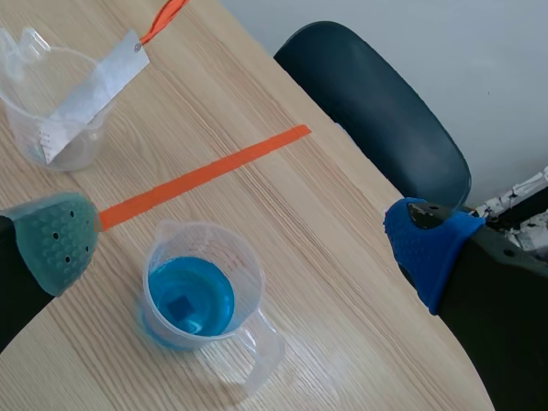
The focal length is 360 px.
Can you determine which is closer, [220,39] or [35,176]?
[35,176]

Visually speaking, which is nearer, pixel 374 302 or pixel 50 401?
pixel 50 401

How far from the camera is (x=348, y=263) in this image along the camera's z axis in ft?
1.52

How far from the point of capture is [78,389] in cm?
27.5

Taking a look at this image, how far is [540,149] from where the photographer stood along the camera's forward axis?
150.3cm

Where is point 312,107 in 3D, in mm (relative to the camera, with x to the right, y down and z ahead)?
(65, -166, 609)

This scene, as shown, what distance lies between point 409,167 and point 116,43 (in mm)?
494

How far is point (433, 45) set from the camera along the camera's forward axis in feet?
4.17

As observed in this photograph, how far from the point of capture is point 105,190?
0.37m

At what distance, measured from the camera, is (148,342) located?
12.37 inches

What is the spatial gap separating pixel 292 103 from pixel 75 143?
0.35 meters

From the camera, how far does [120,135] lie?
413 mm

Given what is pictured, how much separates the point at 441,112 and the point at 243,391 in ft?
4.76

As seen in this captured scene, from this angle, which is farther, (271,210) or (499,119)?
(499,119)

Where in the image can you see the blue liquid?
[192, 299]

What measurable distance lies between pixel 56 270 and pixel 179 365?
0.846ft

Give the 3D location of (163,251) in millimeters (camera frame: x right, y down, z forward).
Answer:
(-91, 38, 299)

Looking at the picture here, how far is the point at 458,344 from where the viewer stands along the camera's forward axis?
0.47 meters
